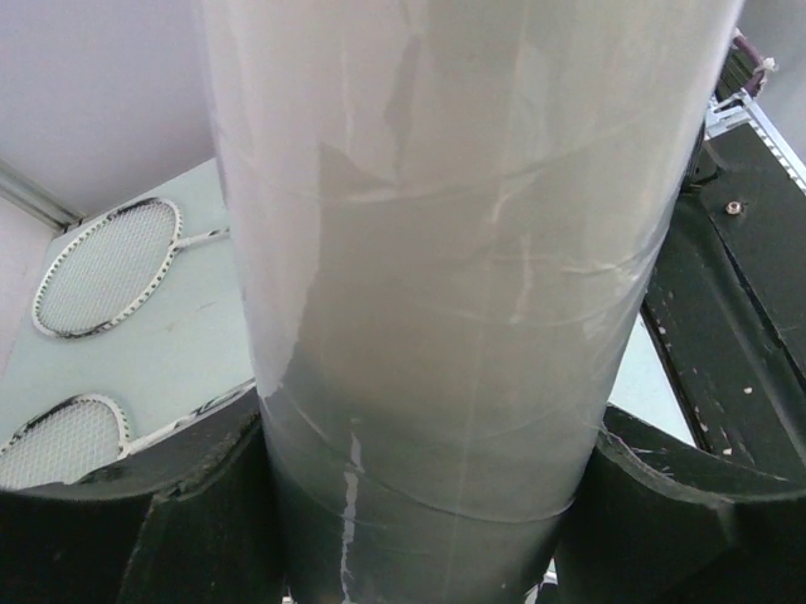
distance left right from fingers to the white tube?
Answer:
Right 0.4 cm
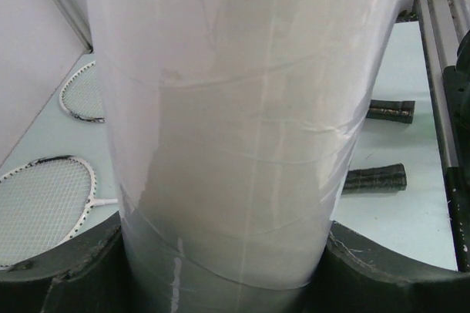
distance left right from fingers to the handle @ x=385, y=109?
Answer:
Right 21.0 cm
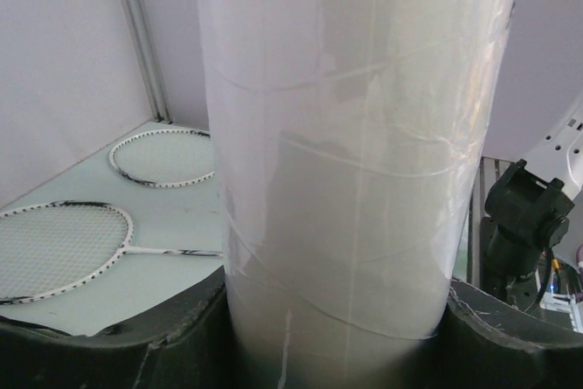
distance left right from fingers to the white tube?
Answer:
Right 0.4 cm
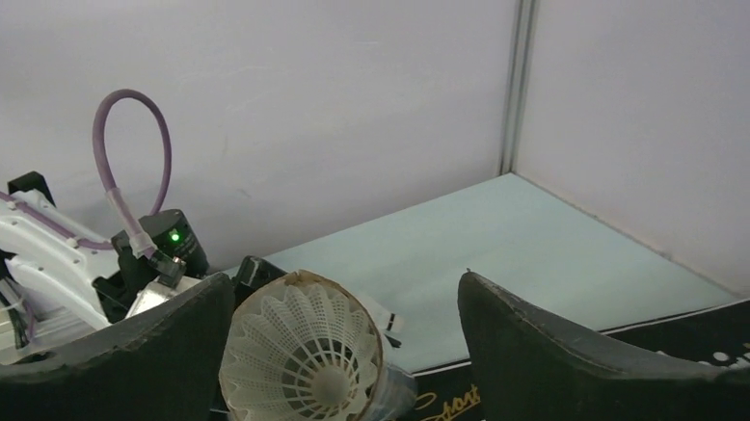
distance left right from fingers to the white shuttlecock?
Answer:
Left 1.8 cm
